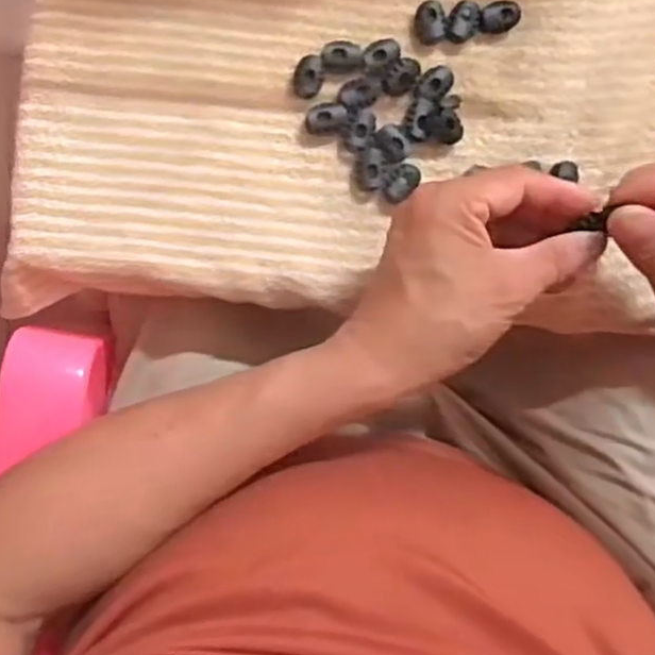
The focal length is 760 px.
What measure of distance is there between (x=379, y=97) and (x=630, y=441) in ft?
0.876

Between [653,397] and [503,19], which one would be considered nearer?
[503,19]

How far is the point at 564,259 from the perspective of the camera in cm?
37.4

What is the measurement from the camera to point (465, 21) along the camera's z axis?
1.428ft

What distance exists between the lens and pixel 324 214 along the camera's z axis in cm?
42.4

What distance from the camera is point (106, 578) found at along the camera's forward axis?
0.342 m

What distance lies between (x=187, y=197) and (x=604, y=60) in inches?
9.83

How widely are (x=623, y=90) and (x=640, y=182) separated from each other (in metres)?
0.110

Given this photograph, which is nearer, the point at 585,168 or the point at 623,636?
the point at 623,636

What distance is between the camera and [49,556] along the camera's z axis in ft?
1.084

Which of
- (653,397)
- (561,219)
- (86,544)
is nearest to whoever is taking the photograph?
(86,544)

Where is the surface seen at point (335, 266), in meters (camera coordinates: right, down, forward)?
(0.003, -0.034, 0.425)

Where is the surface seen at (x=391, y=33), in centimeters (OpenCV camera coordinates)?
(3.5, -16.6, 43.2)

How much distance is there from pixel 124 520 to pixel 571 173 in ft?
1.005

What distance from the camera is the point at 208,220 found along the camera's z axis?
41.1 cm

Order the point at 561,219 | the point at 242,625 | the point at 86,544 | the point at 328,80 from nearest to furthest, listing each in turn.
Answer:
the point at 242,625 → the point at 86,544 → the point at 561,219 → the point at 328,80

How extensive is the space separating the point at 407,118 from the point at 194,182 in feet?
0.409

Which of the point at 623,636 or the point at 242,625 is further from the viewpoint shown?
the point at 623,636

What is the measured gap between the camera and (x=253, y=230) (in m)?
0.417

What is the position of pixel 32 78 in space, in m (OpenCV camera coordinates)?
(-0.162, -0.137, 0.396)

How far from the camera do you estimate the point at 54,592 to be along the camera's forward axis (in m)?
0.331

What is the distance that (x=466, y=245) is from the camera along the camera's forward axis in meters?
0.356

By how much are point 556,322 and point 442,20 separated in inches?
7.18
